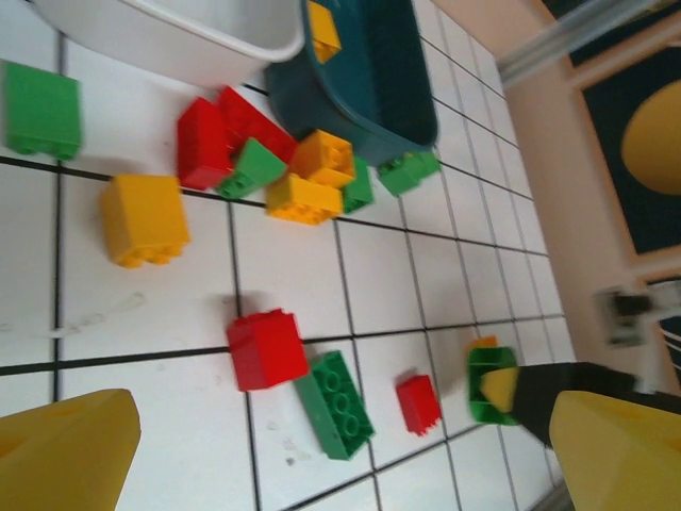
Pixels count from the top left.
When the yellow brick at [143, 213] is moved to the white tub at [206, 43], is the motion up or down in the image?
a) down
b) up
b) up

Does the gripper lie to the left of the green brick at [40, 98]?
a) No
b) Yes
a) No

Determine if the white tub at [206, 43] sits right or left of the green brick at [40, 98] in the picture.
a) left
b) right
b) right

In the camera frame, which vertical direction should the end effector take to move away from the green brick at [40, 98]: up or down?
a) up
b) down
b) down

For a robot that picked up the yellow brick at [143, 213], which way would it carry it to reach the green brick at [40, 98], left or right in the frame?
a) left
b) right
a) left

